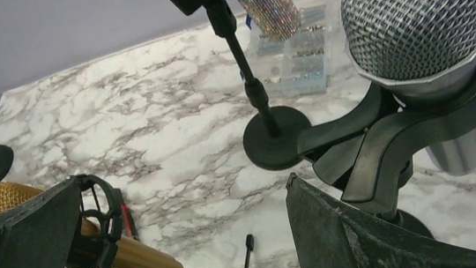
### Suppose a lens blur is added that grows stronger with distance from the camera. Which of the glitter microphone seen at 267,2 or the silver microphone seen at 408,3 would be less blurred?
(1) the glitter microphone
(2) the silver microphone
(2)

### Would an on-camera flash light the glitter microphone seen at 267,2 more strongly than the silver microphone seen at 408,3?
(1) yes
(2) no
(2)

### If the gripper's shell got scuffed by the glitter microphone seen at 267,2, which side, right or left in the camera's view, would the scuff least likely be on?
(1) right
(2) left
(2)

